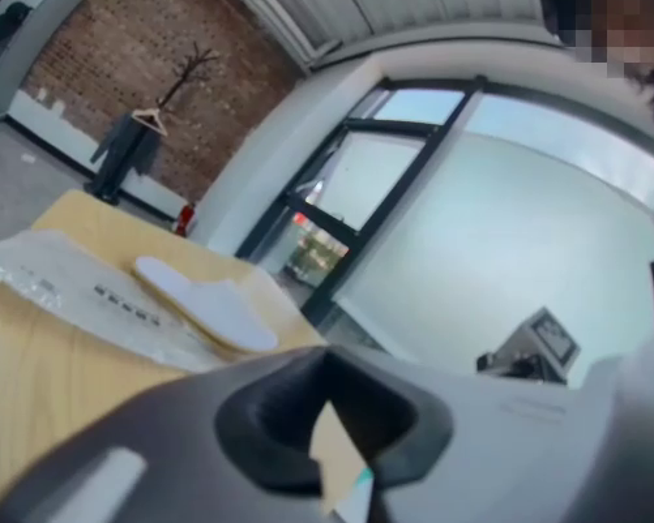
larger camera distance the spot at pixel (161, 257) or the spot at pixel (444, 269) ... The spot at pixel (444, 269).
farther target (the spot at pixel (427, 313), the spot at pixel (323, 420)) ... The spot at pixel (427, 313).
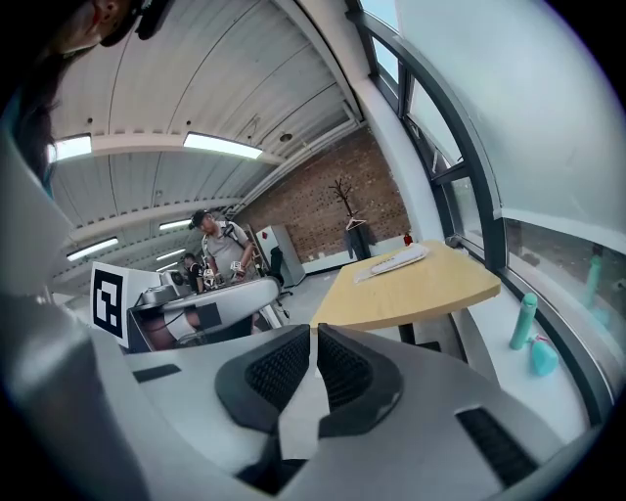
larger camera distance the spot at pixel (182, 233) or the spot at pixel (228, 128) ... The spot at pixel (182, 233).
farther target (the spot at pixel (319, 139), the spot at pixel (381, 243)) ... The spot at pixel (381, 243).
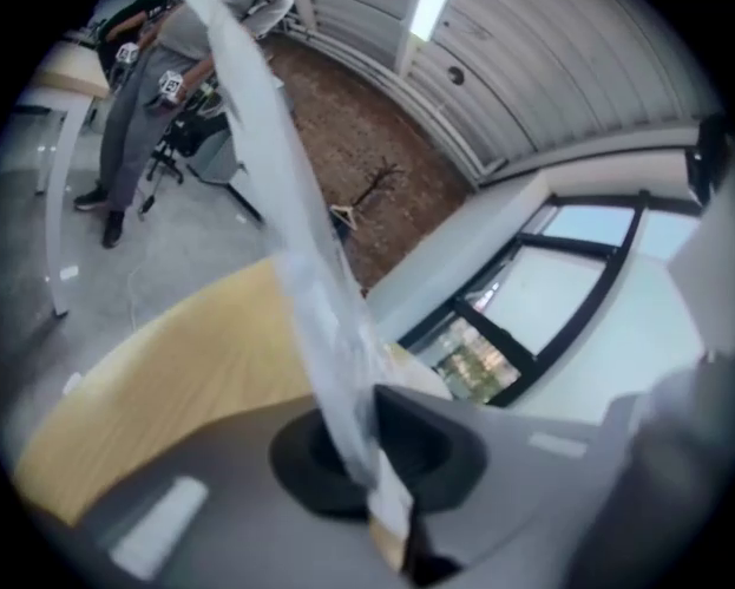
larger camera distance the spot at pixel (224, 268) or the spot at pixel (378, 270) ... The spot at pixel (378, 270).
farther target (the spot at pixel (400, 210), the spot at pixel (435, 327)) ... The spot at pixel (400, 210).
